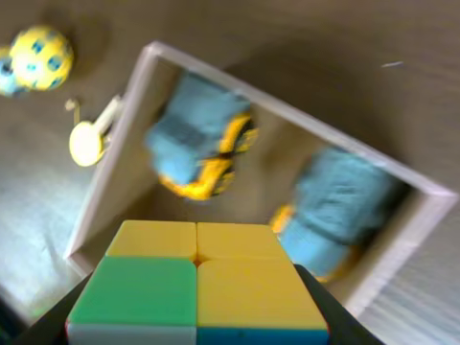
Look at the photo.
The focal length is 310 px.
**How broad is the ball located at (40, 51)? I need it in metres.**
0.065 m

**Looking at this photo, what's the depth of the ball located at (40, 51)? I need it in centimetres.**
33.7 cm

